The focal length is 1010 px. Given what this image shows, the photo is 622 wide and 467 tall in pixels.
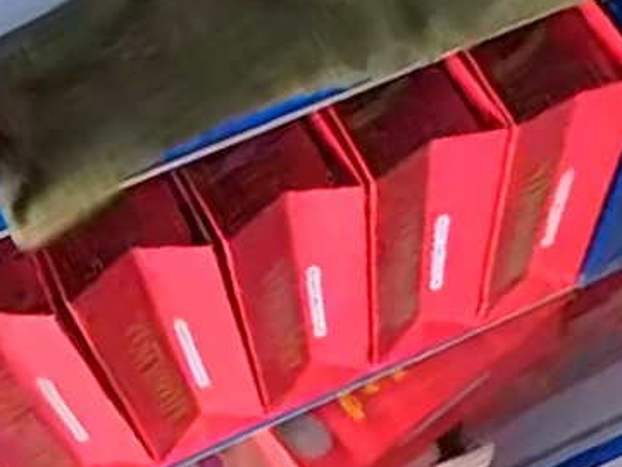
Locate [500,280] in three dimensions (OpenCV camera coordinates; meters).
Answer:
(0.128, 0.031, 0.682)

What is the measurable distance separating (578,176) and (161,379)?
277 mm

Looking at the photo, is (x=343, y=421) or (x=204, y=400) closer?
(x=204, y=400)

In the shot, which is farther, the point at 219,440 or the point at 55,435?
the point at 219,440

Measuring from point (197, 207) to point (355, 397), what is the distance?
0.327 m

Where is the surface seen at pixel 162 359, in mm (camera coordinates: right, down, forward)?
(-87, 74, 599)

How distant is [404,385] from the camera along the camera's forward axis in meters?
0.796

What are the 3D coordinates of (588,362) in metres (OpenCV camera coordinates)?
(0.315, 0.146, 1.150)

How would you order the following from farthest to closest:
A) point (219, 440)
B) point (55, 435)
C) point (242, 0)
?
point (219, 440), point (55, 435), point (242, 0)

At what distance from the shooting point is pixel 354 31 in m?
0.391

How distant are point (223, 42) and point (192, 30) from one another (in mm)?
13

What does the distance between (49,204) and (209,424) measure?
0.339 metres

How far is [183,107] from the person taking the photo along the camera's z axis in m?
0.392

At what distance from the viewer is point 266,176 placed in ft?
1.738

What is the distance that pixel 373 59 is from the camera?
1.287ft

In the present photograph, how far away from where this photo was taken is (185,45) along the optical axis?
15.30 inches

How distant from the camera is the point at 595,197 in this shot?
0.645 meters

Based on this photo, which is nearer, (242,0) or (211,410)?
(242,0)

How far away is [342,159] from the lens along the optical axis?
1.715 ft

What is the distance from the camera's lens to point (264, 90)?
0.395m

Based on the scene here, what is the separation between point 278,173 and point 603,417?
2.548 ft

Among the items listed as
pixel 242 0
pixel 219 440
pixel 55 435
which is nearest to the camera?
pixel 242 0

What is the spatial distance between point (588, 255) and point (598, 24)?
0.217m
